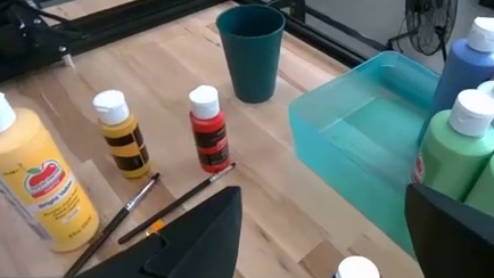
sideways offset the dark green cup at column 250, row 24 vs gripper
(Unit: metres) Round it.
Should be 0.07 metres to the left.
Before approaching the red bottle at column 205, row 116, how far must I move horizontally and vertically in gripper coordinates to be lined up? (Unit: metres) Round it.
You'd move 0.10 metres to the left and 0.05 metres down.
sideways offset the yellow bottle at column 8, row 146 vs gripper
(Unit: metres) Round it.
Should be 0.21 metres to the left.
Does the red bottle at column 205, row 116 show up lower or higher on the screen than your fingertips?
The red bottle at column 205, row 116 is higher in the 2D image.
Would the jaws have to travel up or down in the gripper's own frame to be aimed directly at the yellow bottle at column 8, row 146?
Go down.
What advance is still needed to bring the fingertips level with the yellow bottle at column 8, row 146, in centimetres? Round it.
Approximately 13 centimetres.
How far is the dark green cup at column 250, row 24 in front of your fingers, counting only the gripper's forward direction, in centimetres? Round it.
About 40 centimetres along the axis.
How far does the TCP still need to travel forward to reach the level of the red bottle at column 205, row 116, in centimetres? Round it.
24 centimetres or so.
